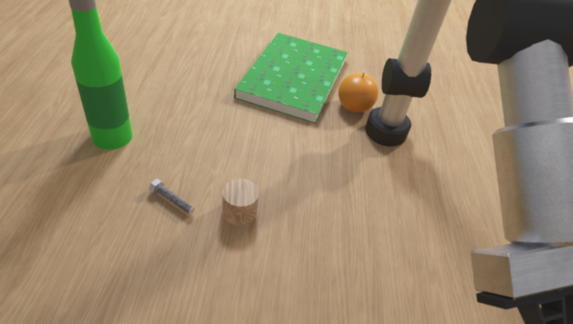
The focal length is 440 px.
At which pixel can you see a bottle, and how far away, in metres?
(98, 79), 0.574 metres

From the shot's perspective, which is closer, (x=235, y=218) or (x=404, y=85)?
(x=235, y=218)

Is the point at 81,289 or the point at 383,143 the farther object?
the point at 383,143

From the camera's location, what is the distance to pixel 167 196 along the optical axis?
23.45 inches

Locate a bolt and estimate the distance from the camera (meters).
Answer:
[170, 196], 0.595 meters

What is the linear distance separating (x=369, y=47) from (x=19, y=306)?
796 mm

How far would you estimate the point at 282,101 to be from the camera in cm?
76.0

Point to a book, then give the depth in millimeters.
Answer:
[292,77], 815 millimeters

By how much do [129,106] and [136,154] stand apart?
0.386 ft

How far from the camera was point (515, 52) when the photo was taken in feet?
0.962

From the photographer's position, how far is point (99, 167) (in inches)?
25.02

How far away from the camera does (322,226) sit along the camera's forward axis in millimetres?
606

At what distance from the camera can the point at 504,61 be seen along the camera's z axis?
0.992 ft

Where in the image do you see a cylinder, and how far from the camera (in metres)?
(240, 202), 0.567 metres

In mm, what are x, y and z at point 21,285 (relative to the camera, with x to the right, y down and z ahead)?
(-301, 140, 498)

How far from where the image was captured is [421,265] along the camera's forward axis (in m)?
0.580

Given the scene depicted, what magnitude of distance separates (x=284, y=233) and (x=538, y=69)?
380 mm

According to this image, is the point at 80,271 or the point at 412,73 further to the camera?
the point at 412,73

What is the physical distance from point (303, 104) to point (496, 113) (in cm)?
38.4

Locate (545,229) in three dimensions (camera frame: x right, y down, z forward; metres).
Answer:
(0.163, 0.043, 0.275)

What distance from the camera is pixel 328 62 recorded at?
0.866 metres
